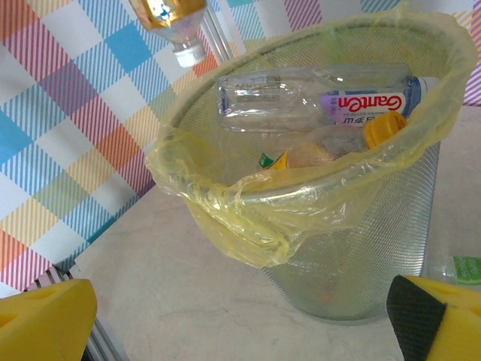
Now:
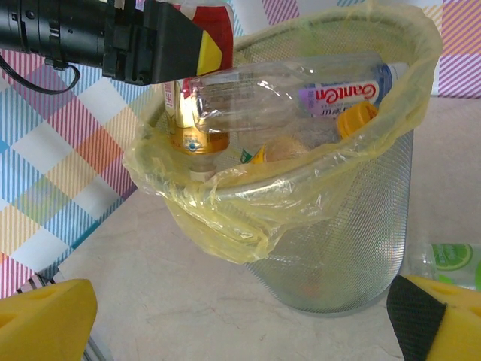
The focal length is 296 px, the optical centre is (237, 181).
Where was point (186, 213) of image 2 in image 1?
[208, 215]
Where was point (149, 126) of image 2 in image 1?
[172, 127]
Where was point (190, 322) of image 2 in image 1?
[202, 321]
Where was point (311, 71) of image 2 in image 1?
[338, 79]
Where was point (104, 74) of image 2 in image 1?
moved
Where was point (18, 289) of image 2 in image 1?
[36, 280]
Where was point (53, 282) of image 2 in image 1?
[69, 274]
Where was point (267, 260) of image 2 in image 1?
[285, 265]
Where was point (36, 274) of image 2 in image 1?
[53, 265]
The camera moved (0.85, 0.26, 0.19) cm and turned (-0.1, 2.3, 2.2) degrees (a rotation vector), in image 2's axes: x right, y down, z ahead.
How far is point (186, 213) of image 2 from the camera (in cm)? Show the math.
Same point in image 1: (208, 215)
Lens distortion: small
Corrected for the turn = (208, 215) rotated by (0.1, -2.3, -2.2) degrees = (197, 216)
Shift in x = 197 - 186 = 11 px
Pixels from centre = 197 - 237 = -40 px
Depth = (focal length * move right - pixels from centre * move ahead) / shift = (296 * 0.85 - (-40) * 0.19) / 11 = (251.6 - (-7.6)) / 11 = 259.2 / 11 = 23.6 cm
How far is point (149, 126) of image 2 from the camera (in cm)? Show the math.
Same point in image 1: (172, 127)
Lens distortion: small
Corrected for the turn = (172, 127) rotated by (0.1, -2.3, -2.2) degrees = (157, 129)
Shift in x = 157 - 149 = 8 px, too small to triangulate
Depth: about 30.1 cm
